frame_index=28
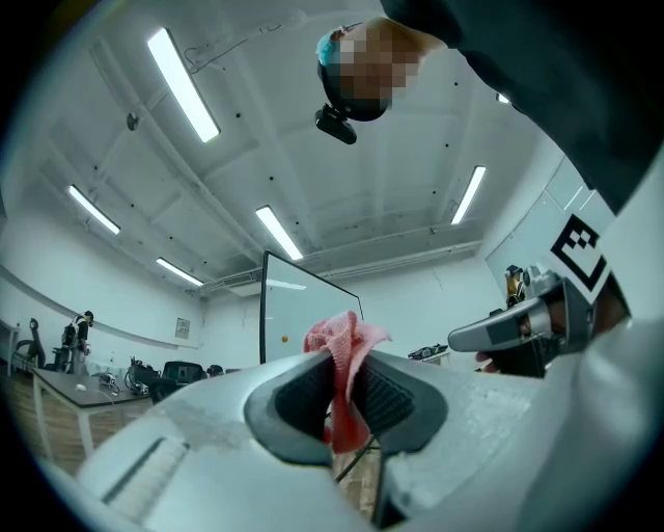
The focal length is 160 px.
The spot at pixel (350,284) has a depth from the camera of 3.6 meters.
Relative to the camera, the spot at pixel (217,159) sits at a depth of 1.7 meters.
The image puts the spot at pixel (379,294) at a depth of 3.4 meters.
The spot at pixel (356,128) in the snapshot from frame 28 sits 1.7 meters from the camera.
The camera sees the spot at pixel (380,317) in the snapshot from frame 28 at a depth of 3.2 meters.
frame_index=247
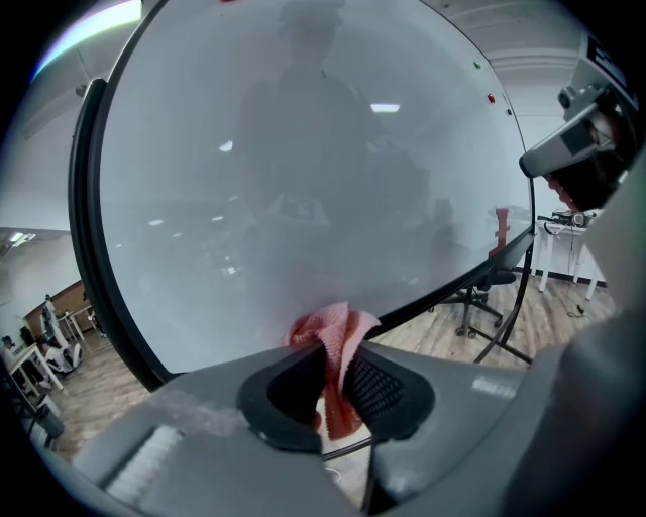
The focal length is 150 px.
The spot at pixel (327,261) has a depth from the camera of 0.1 meters.
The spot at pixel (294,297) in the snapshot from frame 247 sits 0.1 meters from the camera.
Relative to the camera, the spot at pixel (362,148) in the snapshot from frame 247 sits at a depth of 0.1 meters.
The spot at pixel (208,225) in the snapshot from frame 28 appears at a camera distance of 2.5 meters.
